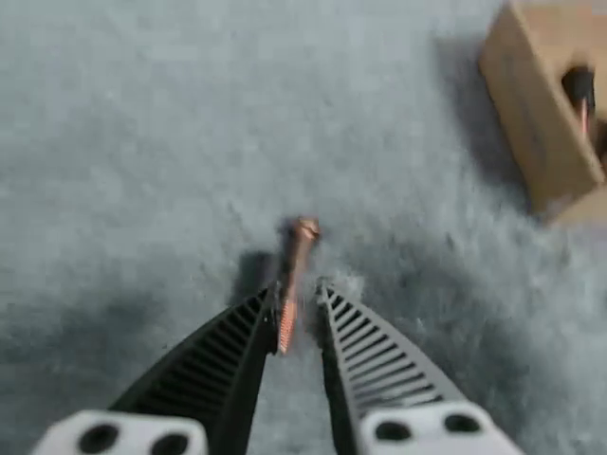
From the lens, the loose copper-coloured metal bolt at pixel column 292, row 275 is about 226 mm away.
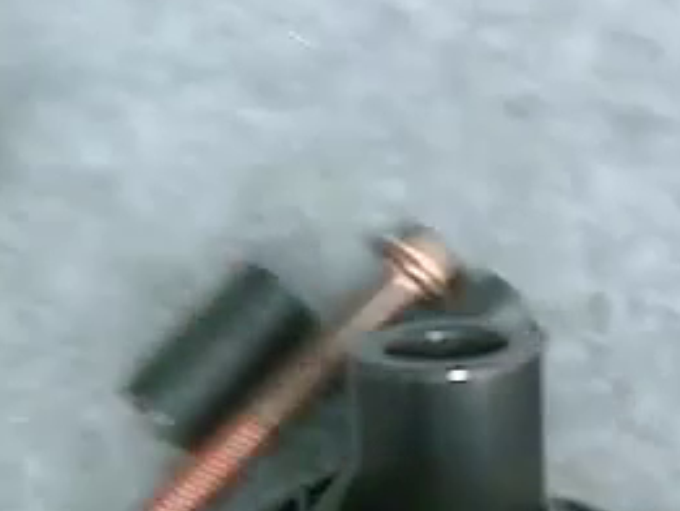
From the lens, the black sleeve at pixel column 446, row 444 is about 110 mm away.
